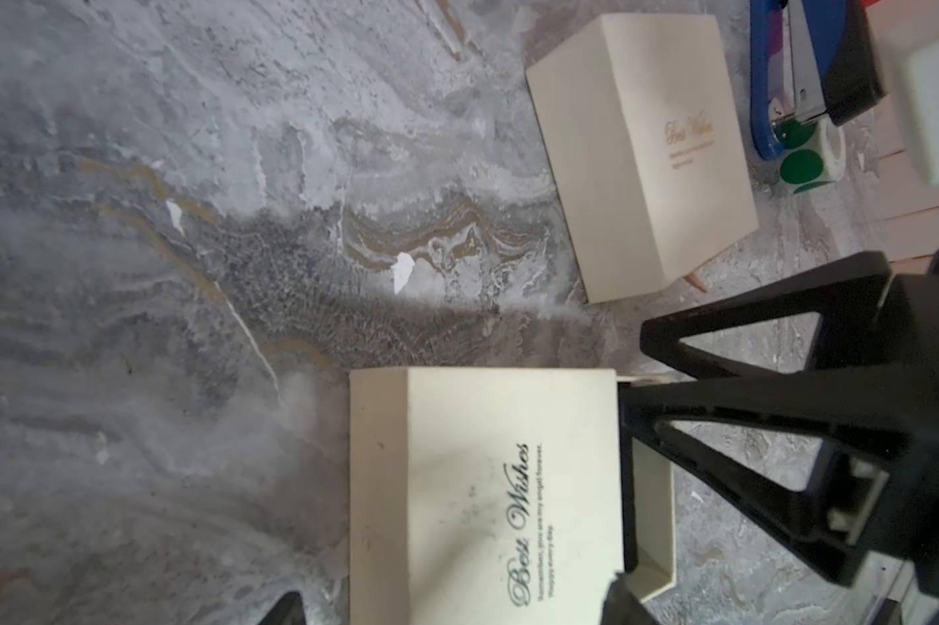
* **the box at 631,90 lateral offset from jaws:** Right: 6.3 centimetres
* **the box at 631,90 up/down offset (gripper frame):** Up: 9.4 centimetres
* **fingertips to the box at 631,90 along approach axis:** 11.6 centimetres
